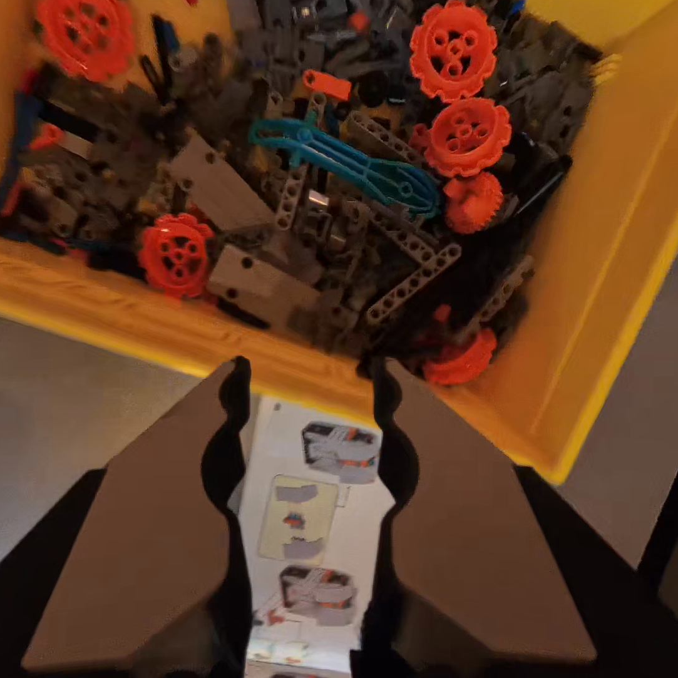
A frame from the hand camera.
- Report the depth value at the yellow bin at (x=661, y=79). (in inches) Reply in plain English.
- Estimated at 9.2 inches.
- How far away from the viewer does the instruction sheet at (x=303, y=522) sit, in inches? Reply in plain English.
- It's 11.5 inches away.
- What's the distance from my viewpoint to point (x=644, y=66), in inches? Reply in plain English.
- That's 9.7 inches.
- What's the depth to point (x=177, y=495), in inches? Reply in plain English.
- Around 3.3 inches.
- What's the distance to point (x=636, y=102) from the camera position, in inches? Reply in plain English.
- I'd say 9.5 inches.
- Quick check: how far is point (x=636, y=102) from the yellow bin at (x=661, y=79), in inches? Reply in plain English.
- Roughly 0.4 inches in a straight line.
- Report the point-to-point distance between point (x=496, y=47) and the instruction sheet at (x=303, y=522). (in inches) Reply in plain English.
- About 10.5 inches apart.
